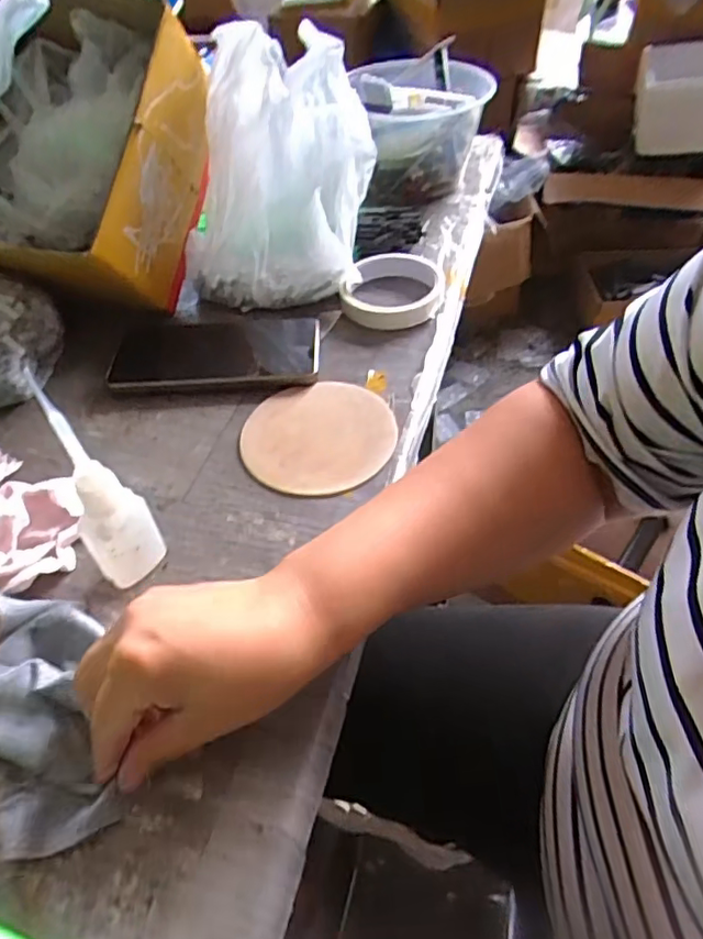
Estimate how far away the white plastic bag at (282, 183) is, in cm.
54.4
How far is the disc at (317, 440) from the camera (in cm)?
44.3
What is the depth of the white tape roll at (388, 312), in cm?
54.1
